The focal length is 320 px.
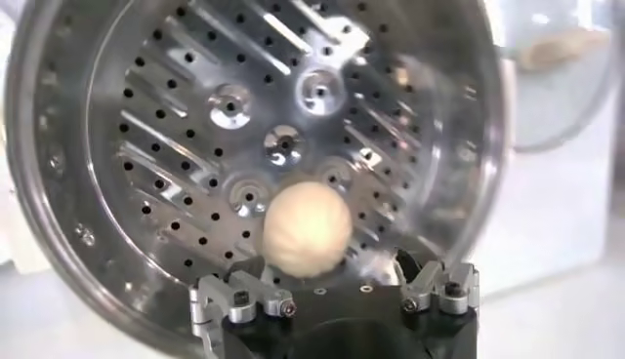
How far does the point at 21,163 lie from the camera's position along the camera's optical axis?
0.198 m

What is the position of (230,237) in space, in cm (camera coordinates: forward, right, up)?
(26.0, -6.8, -4.4)

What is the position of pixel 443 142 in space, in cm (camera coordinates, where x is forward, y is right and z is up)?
(27.9, 11.0, 3.5)

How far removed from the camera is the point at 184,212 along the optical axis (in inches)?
9.94

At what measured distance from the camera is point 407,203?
280mm

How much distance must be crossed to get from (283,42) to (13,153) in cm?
19.2

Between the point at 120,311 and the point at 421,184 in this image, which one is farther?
the point at 421,184

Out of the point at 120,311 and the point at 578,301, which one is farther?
the point at 578,301

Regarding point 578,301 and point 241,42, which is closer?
point 241,42

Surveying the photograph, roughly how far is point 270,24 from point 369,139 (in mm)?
120

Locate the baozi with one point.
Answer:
[308,227]

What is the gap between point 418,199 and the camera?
0.281 metres

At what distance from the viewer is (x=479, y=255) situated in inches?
18.56

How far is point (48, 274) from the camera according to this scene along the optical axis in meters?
0.385

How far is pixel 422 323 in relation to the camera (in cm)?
13.9

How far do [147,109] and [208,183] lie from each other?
7.1 centimetres

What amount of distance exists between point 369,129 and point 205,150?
135mm

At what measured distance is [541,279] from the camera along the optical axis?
19.10 inches
